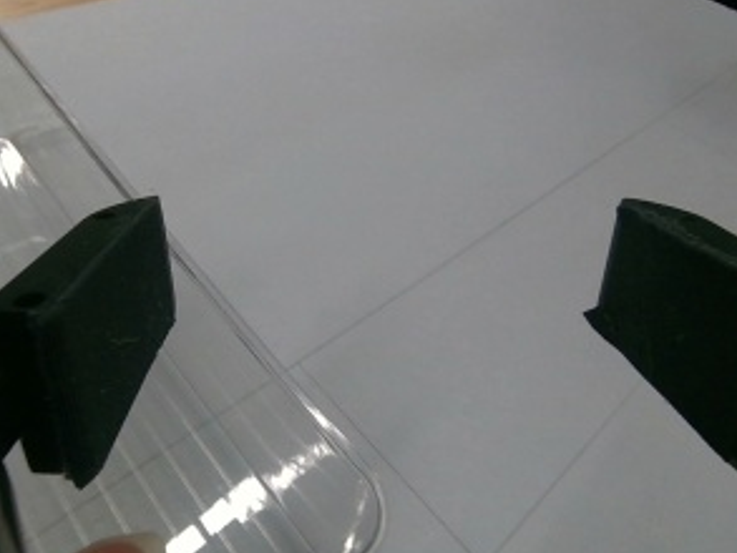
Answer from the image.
1. Does the spot at (692, 546) appear deeper in the image than the spot at (106, 255)? (Y/N)
Y.
2. Is the spot at (91, 197) more remote from the camera than the spot at (199, 41)? (Y/N)
N.
3. which one closer to camera, the spot at (368, 116) or the spot at (662, 423)?
The spot at (662, 423).
4. i need the depth for the spot at (365, 307)
In millimeters, please. Roughly is fine.
224mm.
5. Distance from the spot at (662, 423) to the spot at (365, 307) in millimeters? Roughly is fine.
124mm.
